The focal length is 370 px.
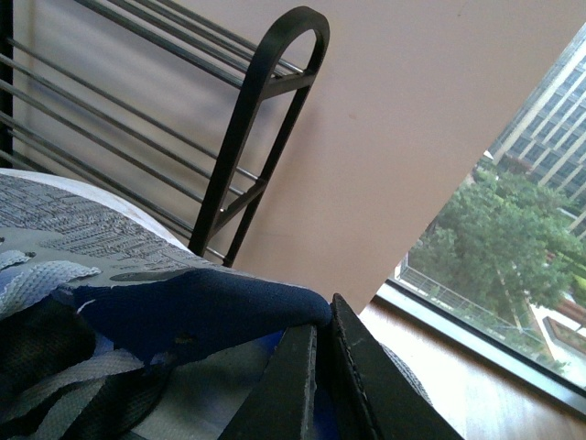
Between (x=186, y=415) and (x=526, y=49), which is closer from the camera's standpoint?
(x=186, y=415)

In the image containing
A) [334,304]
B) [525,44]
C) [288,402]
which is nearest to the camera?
[288,402]

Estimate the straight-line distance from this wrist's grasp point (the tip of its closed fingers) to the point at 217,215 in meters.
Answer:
0.297

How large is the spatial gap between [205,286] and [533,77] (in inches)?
19.95

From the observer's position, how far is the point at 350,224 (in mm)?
599

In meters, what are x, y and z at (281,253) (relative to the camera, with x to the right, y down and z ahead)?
(-0.021, 0.052, 0.654)

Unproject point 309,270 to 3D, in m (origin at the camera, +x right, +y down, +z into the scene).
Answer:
(0.030, 0.083, 0.656)

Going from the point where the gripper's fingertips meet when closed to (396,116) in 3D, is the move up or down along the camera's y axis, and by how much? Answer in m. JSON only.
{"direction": "up", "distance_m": 0.173}

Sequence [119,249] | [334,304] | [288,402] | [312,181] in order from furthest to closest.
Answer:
1. [312,181]
2. [119,249]
3. [334,304]
4. [288,402]

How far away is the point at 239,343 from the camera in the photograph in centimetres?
9.2

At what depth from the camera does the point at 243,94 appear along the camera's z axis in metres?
0.311

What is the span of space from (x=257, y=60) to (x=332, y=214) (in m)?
0.336

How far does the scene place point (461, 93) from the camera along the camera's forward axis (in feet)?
1.547

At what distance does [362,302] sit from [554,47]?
18.15 inches

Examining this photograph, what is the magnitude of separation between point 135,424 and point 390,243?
536 millimetres

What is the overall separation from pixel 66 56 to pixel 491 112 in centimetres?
66.8

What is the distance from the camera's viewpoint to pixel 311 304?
8.9cm

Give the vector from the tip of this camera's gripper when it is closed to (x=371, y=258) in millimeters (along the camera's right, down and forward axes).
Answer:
(124, 36, 518)

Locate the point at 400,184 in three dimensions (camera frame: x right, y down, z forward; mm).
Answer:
(162, -60, 551)

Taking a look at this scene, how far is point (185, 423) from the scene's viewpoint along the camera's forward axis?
10.2 cm

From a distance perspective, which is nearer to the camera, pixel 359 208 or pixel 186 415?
pixel 186 415

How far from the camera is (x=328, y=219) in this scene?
1.987 ft

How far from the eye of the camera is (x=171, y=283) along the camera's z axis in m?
0.098

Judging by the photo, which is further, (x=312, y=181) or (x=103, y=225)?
(x=312, y=181)

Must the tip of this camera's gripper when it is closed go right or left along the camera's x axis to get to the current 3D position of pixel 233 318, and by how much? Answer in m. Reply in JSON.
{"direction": "left", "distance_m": 0.023}

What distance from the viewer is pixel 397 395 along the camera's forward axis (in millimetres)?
64
